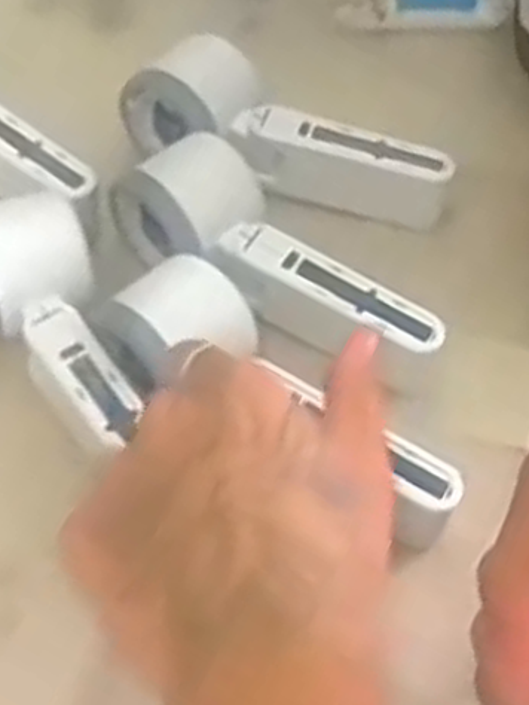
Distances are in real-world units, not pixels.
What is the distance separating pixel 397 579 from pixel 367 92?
0.976 feet

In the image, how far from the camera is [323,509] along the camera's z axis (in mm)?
333

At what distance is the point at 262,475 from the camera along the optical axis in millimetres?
331

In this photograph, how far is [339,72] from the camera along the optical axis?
0.631 meters

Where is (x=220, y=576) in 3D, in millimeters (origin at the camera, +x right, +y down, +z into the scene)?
(-12, 63, 320)

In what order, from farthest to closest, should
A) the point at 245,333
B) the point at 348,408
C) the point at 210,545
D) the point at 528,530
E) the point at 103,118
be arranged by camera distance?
the point at 103,118, the point at 245,333, the point at 348,408, the point at 210,545, the point at 528,530

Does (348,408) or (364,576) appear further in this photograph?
(348,408)

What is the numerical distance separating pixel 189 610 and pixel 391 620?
5.43 inches

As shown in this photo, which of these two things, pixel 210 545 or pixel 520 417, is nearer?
pixel 210 545

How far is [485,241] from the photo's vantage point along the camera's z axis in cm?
55.8

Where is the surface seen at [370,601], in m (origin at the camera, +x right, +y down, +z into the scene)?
(0.031, 0.073, 0.331)

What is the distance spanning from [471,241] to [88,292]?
197mm

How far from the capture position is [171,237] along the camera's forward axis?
19.86 inches

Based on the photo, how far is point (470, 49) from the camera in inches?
25.33

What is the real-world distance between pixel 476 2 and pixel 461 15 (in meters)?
0.013

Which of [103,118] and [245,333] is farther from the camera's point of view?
[103,118]

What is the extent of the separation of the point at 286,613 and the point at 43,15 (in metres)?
0.451

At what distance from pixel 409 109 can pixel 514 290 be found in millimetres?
141

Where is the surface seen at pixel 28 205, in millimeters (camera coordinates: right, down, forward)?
(-103, -65, 497)

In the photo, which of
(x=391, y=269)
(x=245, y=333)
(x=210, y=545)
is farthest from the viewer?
(x=391, y=269)

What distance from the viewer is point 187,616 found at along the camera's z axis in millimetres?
318

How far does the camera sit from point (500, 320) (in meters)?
0.522

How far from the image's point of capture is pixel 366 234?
1.797ft
